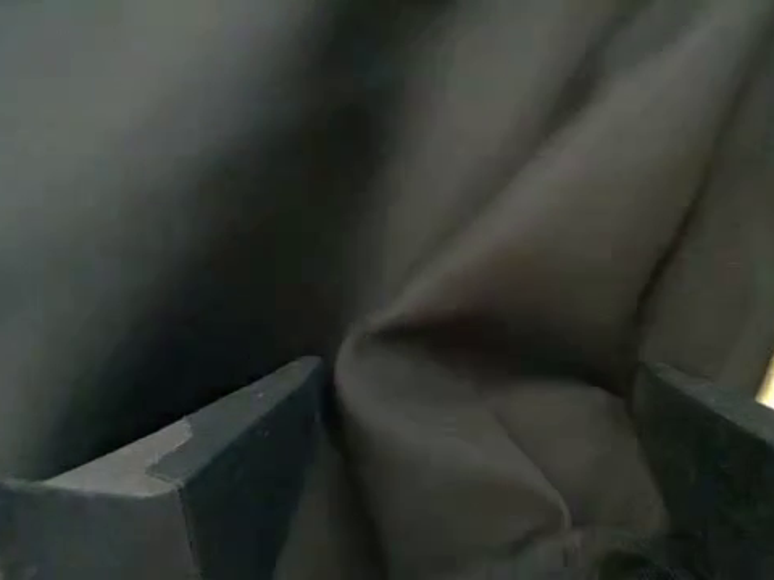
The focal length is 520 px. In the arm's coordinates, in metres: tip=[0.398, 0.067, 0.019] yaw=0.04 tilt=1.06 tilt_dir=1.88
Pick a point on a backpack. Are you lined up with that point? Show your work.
Backpack: at (447, 242)
Spot straight below the gripper: (490, 393)
Gap right in the picture ≈ 0.000 m
Gap up in the picture ≈ 0.026 m
Picture right, in the arm's axes = (cos(yaw), sin(yaw)) = (cos(0.04), sin(0.04)) = (0.999, 0.040)
Picture up, in the arm's axes = (-sin(yaw), cos(yaw)) = (-0.040, 0.999)
Move = gap right × picture right + gap up × picture up = 0.000 × (0.999, 0.040) + 0.026 × (-0.040, 0.999) = (-0.001, 0.026) m
Target = tip + move = (0.398, 0.067) + (-0.001, 0.026) = (0.397, 0.093) m
Length of the move = √((-0.001)² + 0.026²) = 0.026 m
Lined up (within 0.02 m)? 0.026 ≥ 0.02, so no
